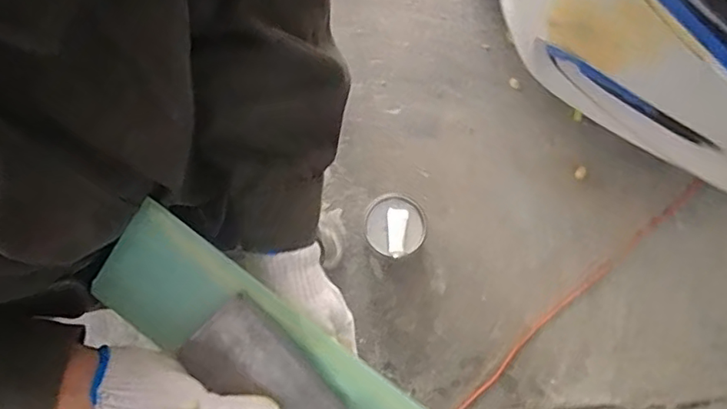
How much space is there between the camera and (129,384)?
391 mm

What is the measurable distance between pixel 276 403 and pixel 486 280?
3.551ft

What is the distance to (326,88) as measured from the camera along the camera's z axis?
422 millimetres

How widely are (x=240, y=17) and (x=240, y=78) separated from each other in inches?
2.04

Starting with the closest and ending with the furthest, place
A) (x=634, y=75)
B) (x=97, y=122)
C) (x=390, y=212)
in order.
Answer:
(x=97, y=122)
(x=634, y=75)
(x=390, y=212)

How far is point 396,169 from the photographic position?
148.8cm

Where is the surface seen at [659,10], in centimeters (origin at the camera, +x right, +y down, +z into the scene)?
(48.8, -32.0, 92.7)

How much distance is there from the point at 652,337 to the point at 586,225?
1.051ft

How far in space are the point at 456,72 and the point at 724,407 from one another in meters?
1.090

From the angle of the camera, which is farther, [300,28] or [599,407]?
[599,407]

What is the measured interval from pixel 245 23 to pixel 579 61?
2.989 feet

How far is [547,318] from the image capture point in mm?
1424

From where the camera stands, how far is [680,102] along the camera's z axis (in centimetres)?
102.8

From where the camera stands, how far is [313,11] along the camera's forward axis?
0.421m

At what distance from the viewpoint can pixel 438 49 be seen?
61.08 inches

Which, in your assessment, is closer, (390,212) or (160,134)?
(160,134)

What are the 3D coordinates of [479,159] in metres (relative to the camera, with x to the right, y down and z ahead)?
(0.308, -0.119, 1.487)

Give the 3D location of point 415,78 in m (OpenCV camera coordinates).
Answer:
(0.142, -0.344, 1.540)

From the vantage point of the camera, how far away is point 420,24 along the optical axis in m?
1.564

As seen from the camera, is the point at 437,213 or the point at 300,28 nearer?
the point at 300,28

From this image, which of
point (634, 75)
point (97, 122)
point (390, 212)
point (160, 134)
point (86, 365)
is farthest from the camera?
point (390, 212)

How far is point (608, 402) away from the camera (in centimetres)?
139.3

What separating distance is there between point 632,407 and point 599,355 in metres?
0.149
